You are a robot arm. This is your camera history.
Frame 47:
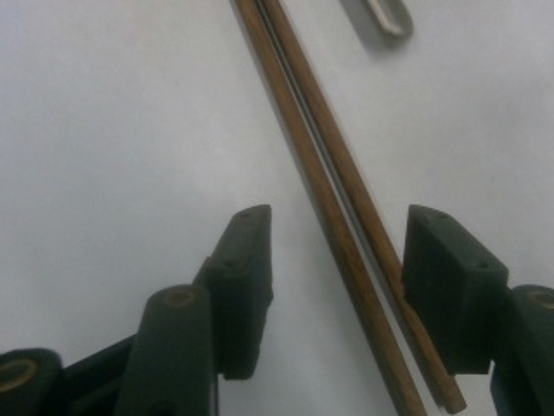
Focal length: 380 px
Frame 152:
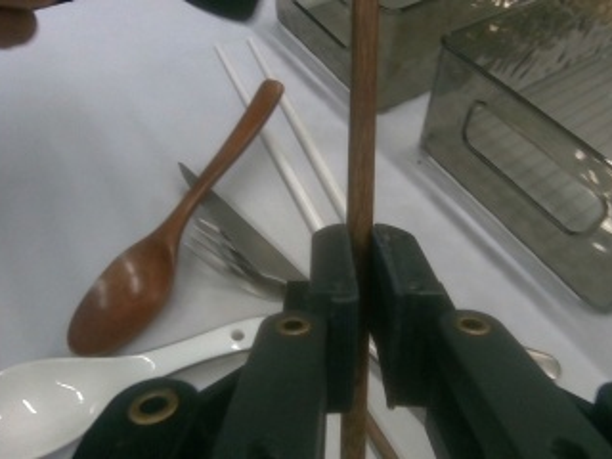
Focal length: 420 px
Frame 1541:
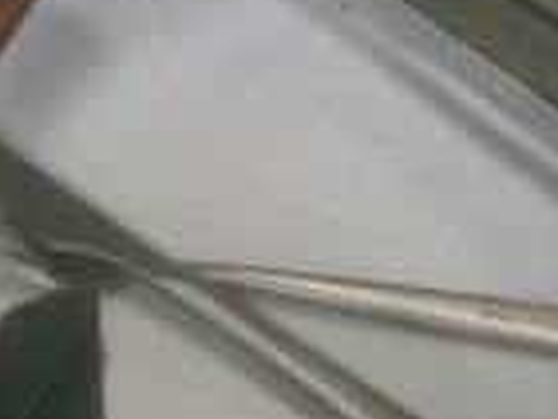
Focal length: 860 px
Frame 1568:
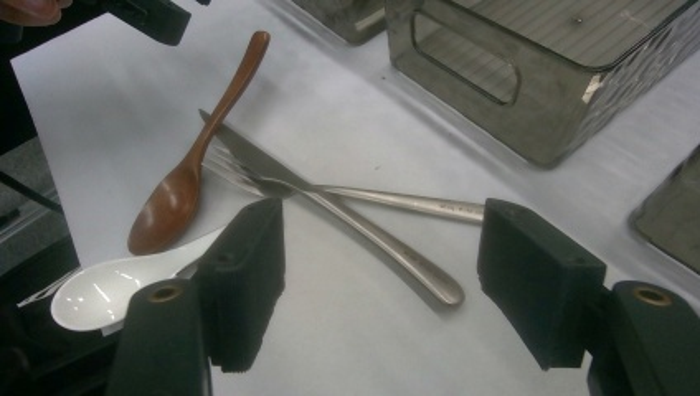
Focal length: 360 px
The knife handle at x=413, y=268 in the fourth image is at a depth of 19.4 cm.
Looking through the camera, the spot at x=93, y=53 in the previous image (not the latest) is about 29.7 cm away.
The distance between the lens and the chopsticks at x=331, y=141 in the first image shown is 13.1 cm.
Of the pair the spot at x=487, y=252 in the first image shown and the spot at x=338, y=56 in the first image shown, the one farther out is the spot at x=338, y=56 in the first image shown.
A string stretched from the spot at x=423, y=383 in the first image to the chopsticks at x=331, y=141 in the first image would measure 9.0 cm.
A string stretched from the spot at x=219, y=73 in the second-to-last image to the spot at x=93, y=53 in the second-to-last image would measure 4.8 cm.
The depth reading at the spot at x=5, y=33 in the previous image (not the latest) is 26.6 cm.
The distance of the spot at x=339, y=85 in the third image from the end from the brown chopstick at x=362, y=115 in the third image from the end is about 24.7 cm.
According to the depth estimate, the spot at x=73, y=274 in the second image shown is 23.5 cm from the camera.
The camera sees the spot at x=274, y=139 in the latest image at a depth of 26.8 cm.
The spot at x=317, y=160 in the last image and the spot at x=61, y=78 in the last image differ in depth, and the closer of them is the spot at x=317, y=160 in the last image.
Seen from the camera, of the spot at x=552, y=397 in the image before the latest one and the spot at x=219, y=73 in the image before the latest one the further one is the spot at x=219, y=73 in the image before the latest one.
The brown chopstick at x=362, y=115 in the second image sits 8.3 cm from the camera.
